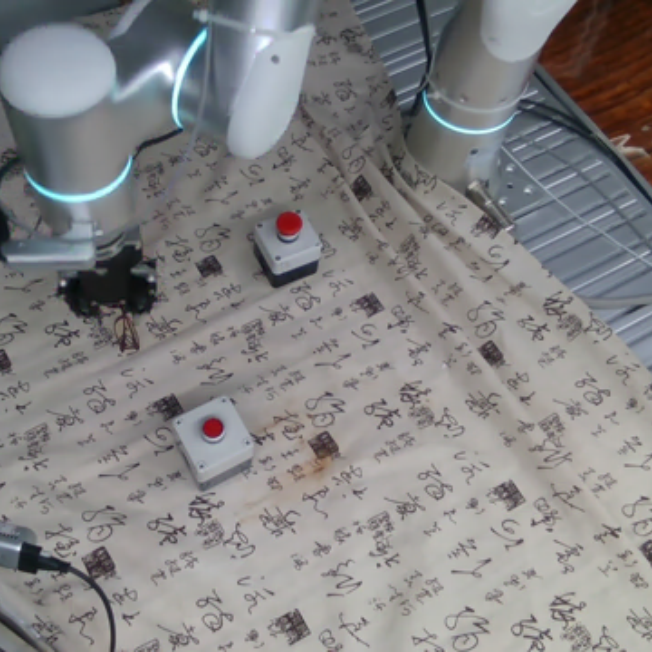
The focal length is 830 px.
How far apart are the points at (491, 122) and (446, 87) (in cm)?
7.7
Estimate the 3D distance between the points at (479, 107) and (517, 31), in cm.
12.7
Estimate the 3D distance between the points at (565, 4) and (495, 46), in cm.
8.3
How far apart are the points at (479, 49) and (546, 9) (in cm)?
8.5
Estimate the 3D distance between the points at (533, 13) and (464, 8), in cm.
8.4
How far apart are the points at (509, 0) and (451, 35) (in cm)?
11.9
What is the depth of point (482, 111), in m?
1.04
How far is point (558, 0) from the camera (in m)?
0.90
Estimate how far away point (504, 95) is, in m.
1.02
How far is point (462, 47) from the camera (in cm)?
98.1
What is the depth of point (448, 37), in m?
1.00
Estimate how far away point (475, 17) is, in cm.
93.6
